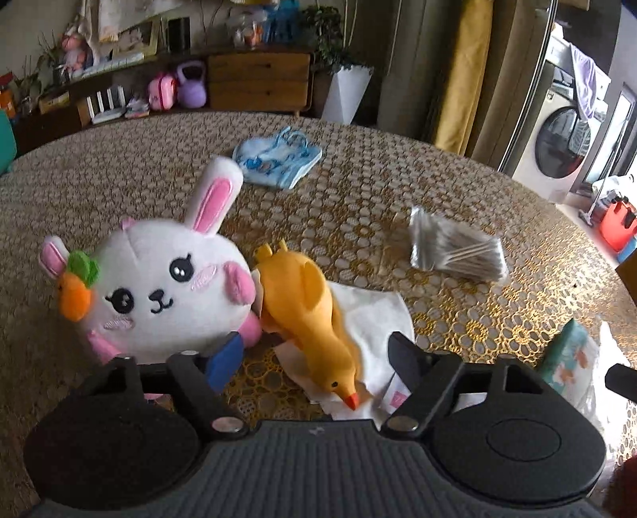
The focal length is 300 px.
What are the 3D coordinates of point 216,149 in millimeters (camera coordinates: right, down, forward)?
(-134, -159, 370)

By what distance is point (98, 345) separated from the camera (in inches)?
4.32

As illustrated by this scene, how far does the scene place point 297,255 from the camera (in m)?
0.19

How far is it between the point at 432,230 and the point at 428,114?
1.36m

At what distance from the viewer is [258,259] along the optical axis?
0.21m

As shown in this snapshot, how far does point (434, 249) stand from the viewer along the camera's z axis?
0.809ft

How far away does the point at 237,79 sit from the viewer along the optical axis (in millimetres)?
1230

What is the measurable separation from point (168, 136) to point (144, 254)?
0.37 meters

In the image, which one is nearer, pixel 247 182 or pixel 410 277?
pixel 410 277

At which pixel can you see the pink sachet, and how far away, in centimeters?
(396, 397), 16.7 centimeters

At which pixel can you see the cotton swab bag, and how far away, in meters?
(458, 251), 0.244 meters

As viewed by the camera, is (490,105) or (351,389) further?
(490,105)

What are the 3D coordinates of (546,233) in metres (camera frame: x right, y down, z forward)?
(0.318, -0.045, 0.319)

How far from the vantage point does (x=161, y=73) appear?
3.997 feet

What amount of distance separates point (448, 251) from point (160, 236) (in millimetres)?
224

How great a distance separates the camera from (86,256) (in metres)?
0.11

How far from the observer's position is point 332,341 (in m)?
0.17

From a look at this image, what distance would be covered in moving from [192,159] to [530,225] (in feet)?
1.51

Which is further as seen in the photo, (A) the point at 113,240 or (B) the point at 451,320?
(B) the point at 451,320
